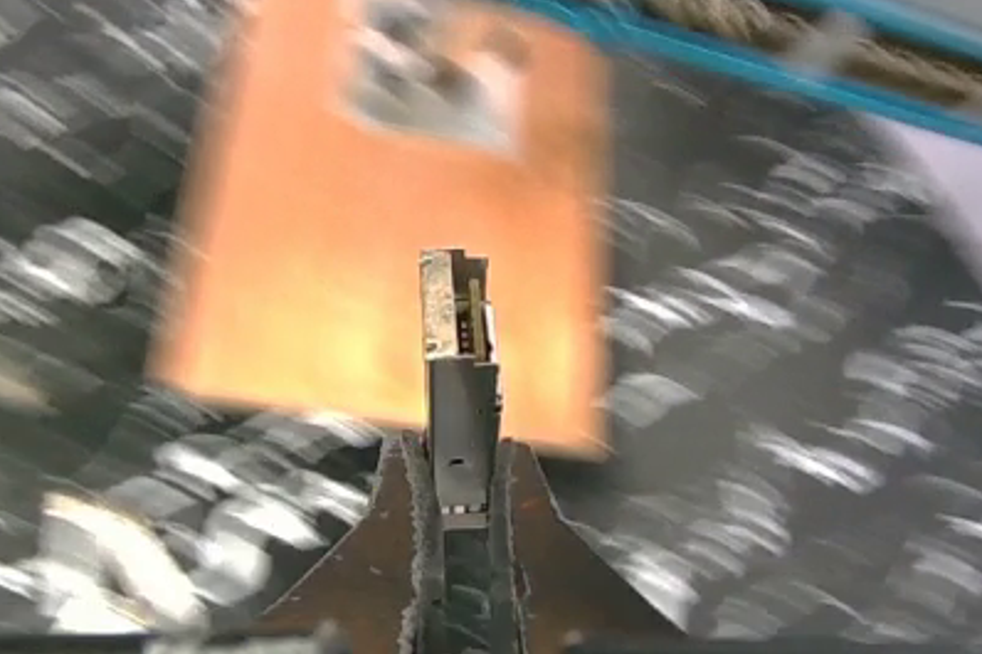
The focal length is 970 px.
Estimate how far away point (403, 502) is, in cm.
12.0
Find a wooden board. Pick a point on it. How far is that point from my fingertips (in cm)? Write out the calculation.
Where the fingertips would meet: at (469, 465), depth ≈ 14.9 cm
Wooden board: at (319, 191), depth ≈ 53.7 cm
Forward = object depth - fingertip depth = 53.7 - 14.9 = 38.8 cm
Right of the fingertips ≈ -8.8 cm
Down from the fingertips ≈ -10.1 cm
Total distance = sqrt(forward^2 + right^2 + down^2) = sqrt(38.8^2 + (-8.8)^2 + (-10.1)^2) = 41.0 cm
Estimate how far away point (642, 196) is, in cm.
61.3
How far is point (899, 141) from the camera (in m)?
0.683
